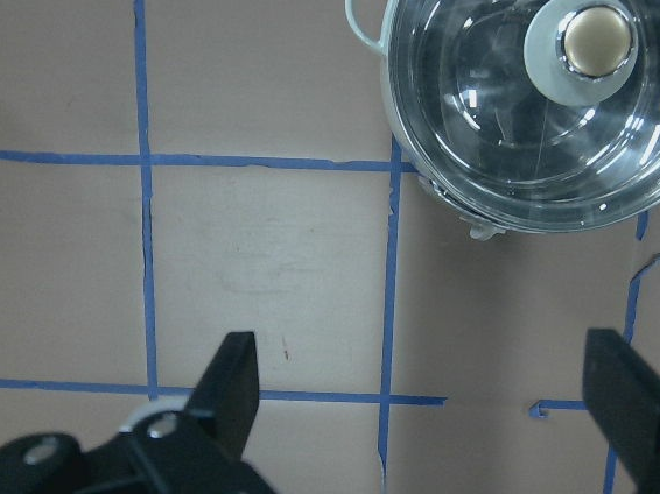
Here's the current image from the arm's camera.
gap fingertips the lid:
218 millimetres
